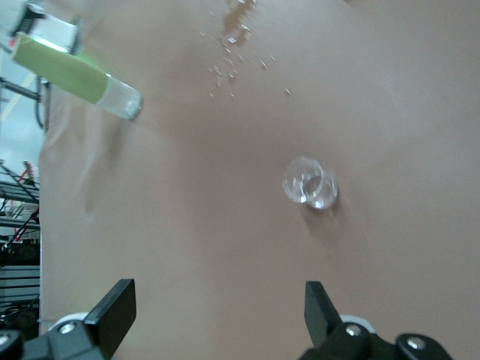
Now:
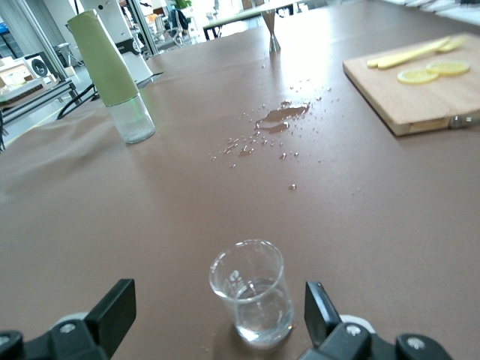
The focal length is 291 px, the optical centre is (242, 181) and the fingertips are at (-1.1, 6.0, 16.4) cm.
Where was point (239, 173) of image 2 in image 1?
[241, 100]
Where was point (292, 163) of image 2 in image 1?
[275, 70]
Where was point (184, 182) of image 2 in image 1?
[206, 129]
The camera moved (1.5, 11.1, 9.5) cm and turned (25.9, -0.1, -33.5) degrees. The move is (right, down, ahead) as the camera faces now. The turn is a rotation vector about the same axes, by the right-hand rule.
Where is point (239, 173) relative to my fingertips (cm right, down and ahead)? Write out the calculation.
In image 1: (241, 100)
Lens distortion: small
Without the rotation = (241, 100) rotated by (-25.9, 0.1, 33.5) degrees = (248, 240)
Parallax in y = 240 − 173 = 67 px
Pixels from centre = 240 − 181 = 59 px
Depth = (focal length × move down − pixels from centre × move ahead) / parallax = (291 × 11.1 − 59 × 9.5) / 67 = (3230.1 − 560.5) / 67 = 2669.6 / 67 = 39.8 cm
Right of the camera = (x − centre x) × depth / focal length = (239 − 242) × 39.8 / 291 = -0.4 cm
Down from the camera = (y − centre y) × depth / focal length = (173 − 181) × 39.8 / 291 = -1.1 cm
Offset = (right, down, depth) − fingertips = (-0.4, -1.1, 39.8) − (-1.1, 6.0, 16.4) = (0.7, -7.1, 23.4) cm
Between the fingers? no
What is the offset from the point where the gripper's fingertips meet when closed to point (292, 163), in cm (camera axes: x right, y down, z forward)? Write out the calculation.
In image 1: (275, 70)
Lens distortion: small
Without the rotation = (275, 70) rotated by (-25.9, 0.1, 33.5) degrees = (290, 234)
Parallax in y = 234 − 163 = 71 px
Pixels from centre = 234 − 181 = 53 px
Depth = (focal length × move down − pixels from centre × move ahead) / parallax = (291 × 11.1 − 53 × 9.5) / 71 = (3230.1 − 503.5) / 71 = 2726.6 / 71 = 38.4 cm
Right of the camera = (x − centre x) × depth / focal length = (292 − 242) × 38.4 / 291 = 6.6 cm
Down from the camera = (y − centre y) × depth / focal length = (163 − 181) × 38.4 / 291 = -2.4 cm
Offset = (right, down, depth) − fingertips = (6.6, -2.4, 38.4) − (-1.1, 6.0, 16.4) = (7.7, -8.4, 22.0) cm
Between the fingers? no
